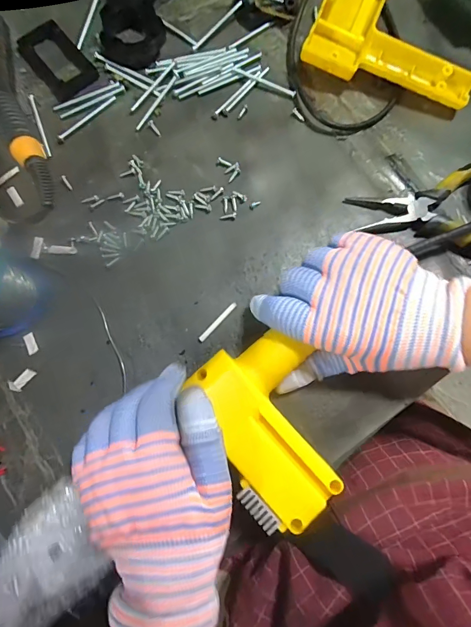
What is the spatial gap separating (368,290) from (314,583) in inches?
9.07

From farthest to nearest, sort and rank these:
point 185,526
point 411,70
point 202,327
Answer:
point 411,70 > point 202,327 > point 185,526

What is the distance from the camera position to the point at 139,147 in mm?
325

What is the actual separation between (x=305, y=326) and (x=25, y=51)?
36.7 centimetres

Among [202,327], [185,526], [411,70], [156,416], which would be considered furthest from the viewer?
[411,70]

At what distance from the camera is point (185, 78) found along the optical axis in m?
0.335

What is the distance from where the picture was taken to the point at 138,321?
29.6 centimetres

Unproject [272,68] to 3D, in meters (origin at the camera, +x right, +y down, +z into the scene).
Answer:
(0.035, -0.231, 0.346)

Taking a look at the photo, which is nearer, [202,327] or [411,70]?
[202,327]

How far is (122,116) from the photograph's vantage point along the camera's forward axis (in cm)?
33.0

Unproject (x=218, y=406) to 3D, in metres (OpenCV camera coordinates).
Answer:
(-0.010, 0.058, 0.231)

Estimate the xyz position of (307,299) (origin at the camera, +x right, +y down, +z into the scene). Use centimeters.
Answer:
(4.7, -0.9, 23.9)

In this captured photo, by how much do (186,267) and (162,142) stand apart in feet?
0.391

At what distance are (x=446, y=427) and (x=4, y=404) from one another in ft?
1.347

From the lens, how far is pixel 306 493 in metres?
0.229

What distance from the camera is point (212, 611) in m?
0.208

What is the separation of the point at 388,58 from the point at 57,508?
0.451 m

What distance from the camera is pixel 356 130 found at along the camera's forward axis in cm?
32.8

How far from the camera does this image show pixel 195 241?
12.14 inches

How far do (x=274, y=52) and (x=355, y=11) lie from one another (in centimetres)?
9.0

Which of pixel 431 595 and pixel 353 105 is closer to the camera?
pixel 431 595

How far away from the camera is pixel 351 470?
0.329m

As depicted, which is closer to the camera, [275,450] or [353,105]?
[275,450]
